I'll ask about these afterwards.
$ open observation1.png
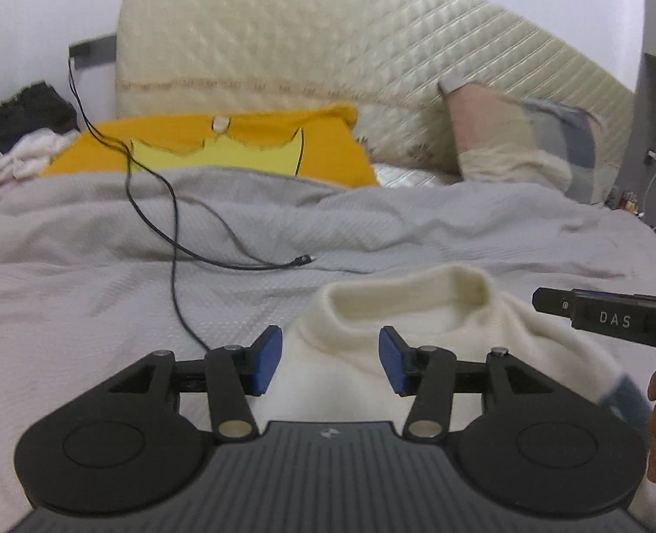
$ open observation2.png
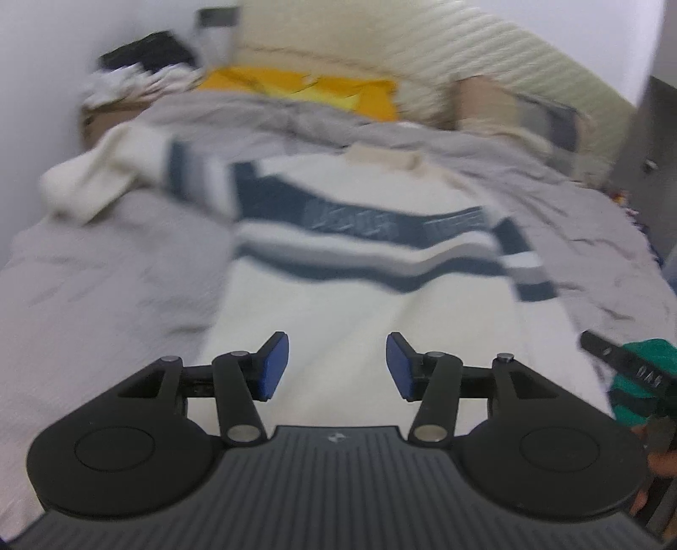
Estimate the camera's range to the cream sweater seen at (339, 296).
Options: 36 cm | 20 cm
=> 36 cm
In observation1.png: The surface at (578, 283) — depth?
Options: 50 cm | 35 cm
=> 35 cm
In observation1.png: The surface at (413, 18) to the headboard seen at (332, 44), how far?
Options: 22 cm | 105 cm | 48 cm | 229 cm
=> 22 cm
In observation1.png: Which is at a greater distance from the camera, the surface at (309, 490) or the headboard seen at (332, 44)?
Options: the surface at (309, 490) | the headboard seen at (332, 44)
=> the headboard seen at (332, 44)
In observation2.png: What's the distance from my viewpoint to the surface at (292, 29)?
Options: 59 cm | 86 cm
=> 86 cm
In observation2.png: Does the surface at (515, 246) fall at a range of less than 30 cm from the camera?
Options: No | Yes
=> No
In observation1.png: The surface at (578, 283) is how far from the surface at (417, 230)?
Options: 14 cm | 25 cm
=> 25 cm
